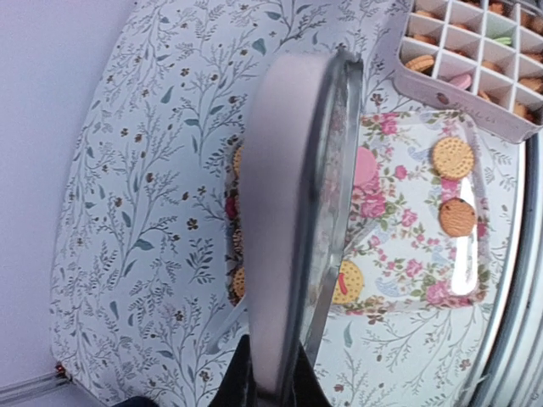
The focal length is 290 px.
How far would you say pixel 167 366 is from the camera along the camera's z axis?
1.163 feet

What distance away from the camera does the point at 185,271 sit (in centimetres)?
36.2

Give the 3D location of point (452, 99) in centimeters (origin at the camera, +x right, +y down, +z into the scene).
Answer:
(19.4, -10.6, 25.2)

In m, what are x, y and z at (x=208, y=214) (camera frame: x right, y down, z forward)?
(-0.077, 0.018, 0.361)

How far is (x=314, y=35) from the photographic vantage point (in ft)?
1.134

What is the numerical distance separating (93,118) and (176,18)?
0.244 m

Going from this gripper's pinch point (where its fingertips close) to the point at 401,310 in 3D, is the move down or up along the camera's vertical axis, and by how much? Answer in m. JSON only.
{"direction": "down", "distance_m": 0.066}

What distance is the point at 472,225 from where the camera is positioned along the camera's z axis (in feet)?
0.833

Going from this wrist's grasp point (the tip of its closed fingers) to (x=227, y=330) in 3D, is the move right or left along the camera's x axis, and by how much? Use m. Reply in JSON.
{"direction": "left", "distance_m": 0.052}

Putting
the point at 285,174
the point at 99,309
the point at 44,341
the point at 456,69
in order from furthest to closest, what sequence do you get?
the point at 44,341 → the point at 99,309 → the point at 456,69 → the point at 285,174

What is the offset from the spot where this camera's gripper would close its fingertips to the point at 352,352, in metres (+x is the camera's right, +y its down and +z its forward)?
(0.092, 0.118, 0.189)

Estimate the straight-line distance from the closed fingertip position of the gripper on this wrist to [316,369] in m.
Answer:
0.251

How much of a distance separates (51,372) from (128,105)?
24.22 inches

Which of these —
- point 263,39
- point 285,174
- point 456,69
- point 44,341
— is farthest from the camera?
point 44,341

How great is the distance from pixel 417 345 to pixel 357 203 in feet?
0.569

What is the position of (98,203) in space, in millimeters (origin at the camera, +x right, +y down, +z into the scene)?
(-289, 6, 433)

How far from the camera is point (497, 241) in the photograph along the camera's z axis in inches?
9.72

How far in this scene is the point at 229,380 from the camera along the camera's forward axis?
0.212 ft

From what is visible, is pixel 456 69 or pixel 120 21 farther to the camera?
pixel 120 21

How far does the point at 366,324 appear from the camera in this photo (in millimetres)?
283

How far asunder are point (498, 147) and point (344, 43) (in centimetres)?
23.1

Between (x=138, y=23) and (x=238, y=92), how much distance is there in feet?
1.080

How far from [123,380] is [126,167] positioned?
0.358 meters

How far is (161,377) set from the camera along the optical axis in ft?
1.169

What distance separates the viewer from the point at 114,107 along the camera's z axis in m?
0.452

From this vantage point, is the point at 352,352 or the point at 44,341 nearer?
the point at 352,352

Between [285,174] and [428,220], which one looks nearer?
[285,174]
